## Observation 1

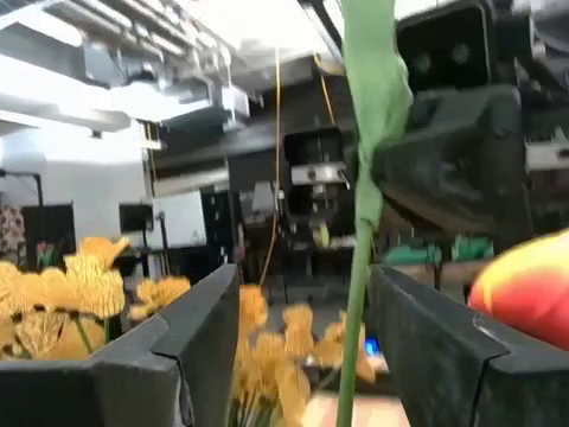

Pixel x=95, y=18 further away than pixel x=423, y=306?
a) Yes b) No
a) Yes
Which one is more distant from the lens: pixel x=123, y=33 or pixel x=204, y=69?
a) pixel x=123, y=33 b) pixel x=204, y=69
b) pixel x=204, y=69
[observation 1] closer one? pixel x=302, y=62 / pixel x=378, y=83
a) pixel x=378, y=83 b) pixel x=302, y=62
a) pixel x=378, y=83
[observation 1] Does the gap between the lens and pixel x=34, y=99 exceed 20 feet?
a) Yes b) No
b) No
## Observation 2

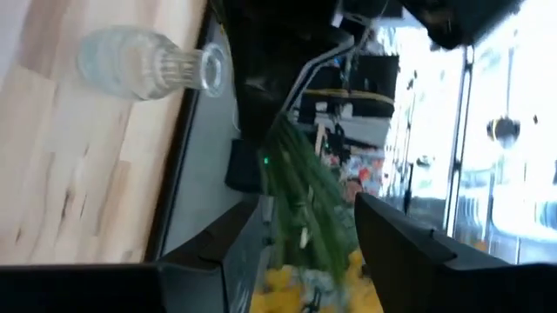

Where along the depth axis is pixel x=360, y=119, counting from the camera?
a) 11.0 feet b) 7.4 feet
a) 11.0 feet
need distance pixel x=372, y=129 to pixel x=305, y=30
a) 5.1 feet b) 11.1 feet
b) 11.1 feet
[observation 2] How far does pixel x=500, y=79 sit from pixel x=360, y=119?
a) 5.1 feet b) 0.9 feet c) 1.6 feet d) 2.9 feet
a) 5.1 feet
